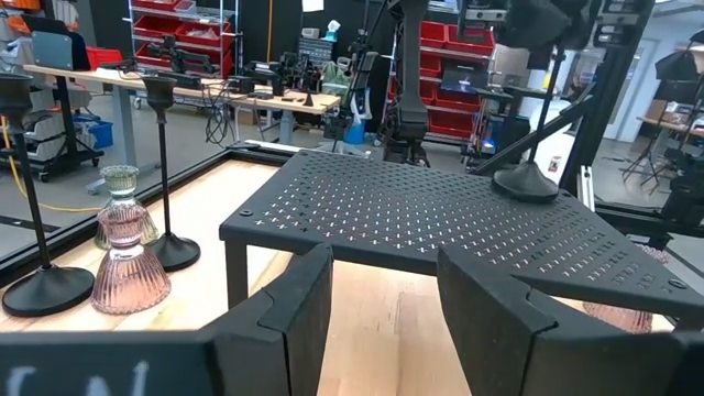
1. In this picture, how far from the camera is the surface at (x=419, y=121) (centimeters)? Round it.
71 cm
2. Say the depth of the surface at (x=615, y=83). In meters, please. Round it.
0.63 m
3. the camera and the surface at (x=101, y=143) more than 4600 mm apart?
no
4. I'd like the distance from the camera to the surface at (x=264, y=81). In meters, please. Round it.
2.34 m
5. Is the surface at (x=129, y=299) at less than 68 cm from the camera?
yes
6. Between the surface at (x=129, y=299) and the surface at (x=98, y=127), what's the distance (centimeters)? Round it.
320 cm
